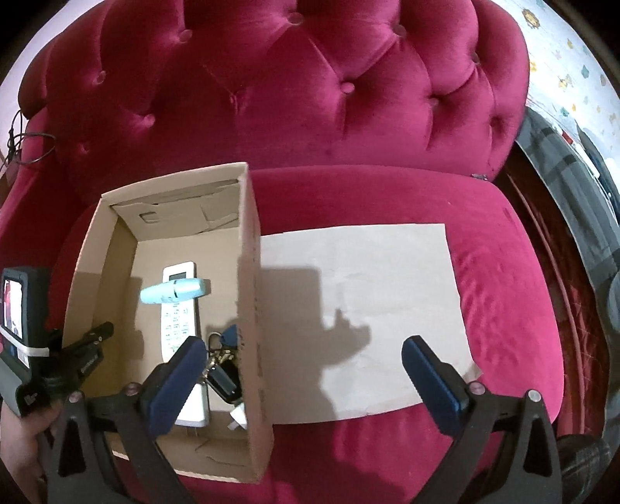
Depth estimate for the red sofa located at (349,97), please. A rough figure will do.
The camera sees the red sofa located at (349,97) at a depth of 33 cm.
Depth estimate for the spot at (426,357), please. A rough figure will do.
The camera sees the spot at (426,357) at a depth of 9 cm.
Depth estimate for the spot at (416,332), please. A rough figure will do.
The camera sees the spot at (416,332) at a depth of 27 cm.
Depth estimate for the spot at (118,371), please. A rough figure will do.
The camera sees the spot at (118,371) at a depth of 23 cm.
Depth estimate for the spot at (216,425), please. A rough figure will do.
The camera sees the spot at (216,425) at a depth of 22 cm.
Depth estimate for the spot at (215,192), please. A rough figure will do.
The camera sees the spot at (215,192) at a depth of 26 cm.
